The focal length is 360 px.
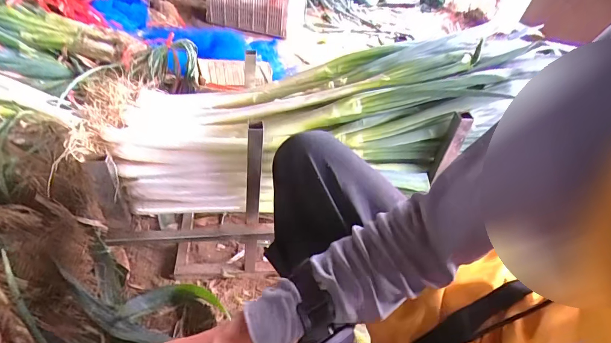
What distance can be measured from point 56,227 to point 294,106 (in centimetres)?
57.6

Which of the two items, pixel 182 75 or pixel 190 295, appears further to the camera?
pixel 182 75

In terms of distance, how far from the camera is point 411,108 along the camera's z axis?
63.5 cm

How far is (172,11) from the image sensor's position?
1.83 metres

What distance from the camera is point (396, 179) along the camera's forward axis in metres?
0.66

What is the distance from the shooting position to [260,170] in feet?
2.23

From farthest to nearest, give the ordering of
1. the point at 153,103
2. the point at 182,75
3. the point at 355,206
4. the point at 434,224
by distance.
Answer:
the point at 182,75
the point at 153,103
the point at 355,206
the point at 434,224

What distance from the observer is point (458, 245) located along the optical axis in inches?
13.61

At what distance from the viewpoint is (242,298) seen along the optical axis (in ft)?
2.79

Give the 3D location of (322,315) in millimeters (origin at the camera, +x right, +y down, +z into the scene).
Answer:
(16, 140, 345)

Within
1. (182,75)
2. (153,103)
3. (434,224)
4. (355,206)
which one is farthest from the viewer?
(182,75)

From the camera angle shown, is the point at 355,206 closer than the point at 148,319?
Yes

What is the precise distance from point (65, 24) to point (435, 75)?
118.4 centimetres

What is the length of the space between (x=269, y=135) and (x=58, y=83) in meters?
0.87

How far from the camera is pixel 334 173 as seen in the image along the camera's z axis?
494 millimetres

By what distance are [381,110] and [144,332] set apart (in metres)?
0.61

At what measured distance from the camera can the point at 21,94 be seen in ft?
3.11

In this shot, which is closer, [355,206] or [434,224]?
[434,224]

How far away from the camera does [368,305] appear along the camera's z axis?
366 mm

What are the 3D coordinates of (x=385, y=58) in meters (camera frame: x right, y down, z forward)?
(0.166, -0.234, 0.738)

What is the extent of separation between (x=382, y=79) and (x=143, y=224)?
69.8 centimetres

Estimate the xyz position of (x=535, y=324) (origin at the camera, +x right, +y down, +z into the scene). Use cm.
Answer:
(21.9, 14.6, 34.0)

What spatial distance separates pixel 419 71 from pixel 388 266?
0.42 metres
